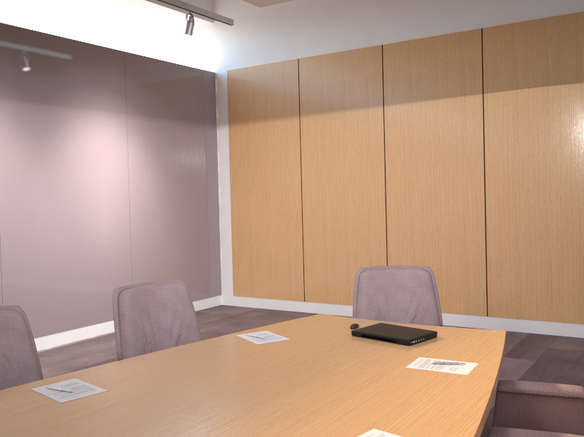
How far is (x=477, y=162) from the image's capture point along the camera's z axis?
6433 millimetres

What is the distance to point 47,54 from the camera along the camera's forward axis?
6069 millimetres

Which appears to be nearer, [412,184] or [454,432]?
[454,432]

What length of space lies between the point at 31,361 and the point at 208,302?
5366 millimetres

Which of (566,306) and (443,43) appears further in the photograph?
(443,43)

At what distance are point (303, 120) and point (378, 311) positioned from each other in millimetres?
4093

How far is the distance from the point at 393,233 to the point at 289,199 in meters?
1.40

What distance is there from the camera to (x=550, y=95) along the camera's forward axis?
6.04 metres

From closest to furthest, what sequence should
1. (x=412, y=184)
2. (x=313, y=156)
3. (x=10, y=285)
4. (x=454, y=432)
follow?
1. (x=454, y=432)
2. (x=10, y=285)
3. (x=412, y=184)
4. (x=313, y=156)

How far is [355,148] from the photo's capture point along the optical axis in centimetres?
717

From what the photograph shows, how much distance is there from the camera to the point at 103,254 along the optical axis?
6648 millimetres

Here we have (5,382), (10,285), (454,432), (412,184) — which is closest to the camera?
(454,432)

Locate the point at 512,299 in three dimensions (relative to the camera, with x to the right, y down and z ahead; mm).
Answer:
(2184, 799, 6312)

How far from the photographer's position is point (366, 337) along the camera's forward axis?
9.52ft

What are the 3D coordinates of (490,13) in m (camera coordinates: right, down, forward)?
(1.97, -2.05, 6.31)

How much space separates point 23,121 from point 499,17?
15.4 ft

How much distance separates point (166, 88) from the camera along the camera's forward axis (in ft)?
24.5

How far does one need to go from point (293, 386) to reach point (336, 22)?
5800 mm

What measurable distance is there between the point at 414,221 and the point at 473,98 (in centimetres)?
142

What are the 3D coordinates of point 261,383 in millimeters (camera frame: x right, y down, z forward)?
(-107, 580, 2234)

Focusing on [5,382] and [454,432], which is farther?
[5,382]

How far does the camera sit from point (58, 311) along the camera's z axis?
6.19 metres

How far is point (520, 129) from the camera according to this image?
620cm
